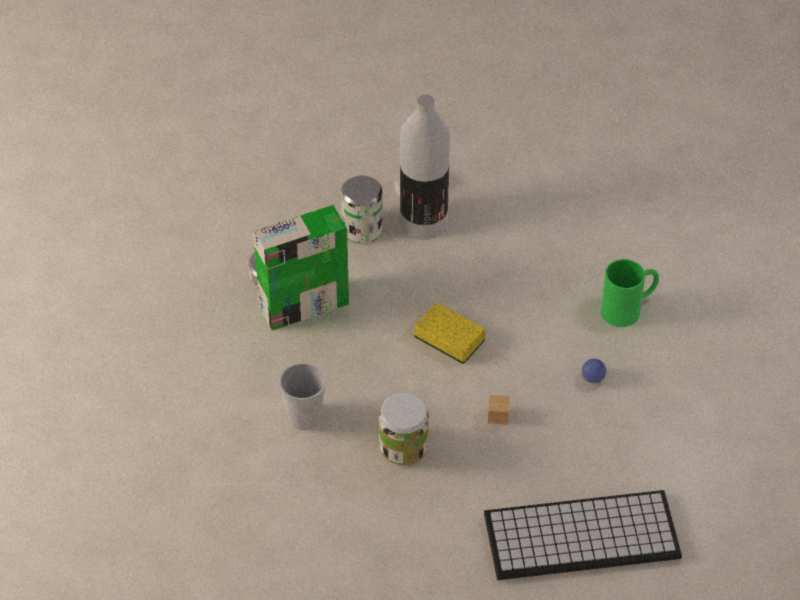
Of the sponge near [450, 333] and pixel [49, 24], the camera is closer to the sponge near [450, 333].
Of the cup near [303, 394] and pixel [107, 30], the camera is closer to the cup near [303, 394].
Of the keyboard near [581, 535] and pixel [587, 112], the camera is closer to the keyboard near [581, 535].
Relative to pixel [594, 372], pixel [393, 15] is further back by 64 cm.
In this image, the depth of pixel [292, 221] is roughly 351 cm.
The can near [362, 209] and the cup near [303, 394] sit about 39 cm from each other.
